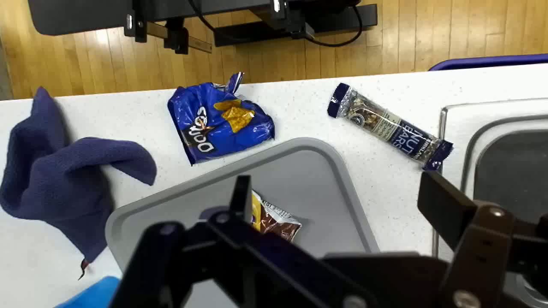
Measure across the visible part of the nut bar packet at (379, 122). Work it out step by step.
Actual size ≈ 16.1 cm
Opposite edges: (331, 96), (444, 159)
Apparent size = √((444 - 331)² + (159 - 96)²) = 129 px
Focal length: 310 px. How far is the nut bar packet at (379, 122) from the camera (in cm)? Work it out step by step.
Distance = focal length × actual size / apparent size = 310 × 16.1 / 129 = 38.7 cm
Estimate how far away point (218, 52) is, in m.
1.30
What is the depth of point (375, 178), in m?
0.43
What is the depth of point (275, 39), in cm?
123.9
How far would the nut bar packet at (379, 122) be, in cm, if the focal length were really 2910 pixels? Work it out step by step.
Distance = focal length × actual size / apparent size = 2910 × 16.1 / 129 = 363.2 cm
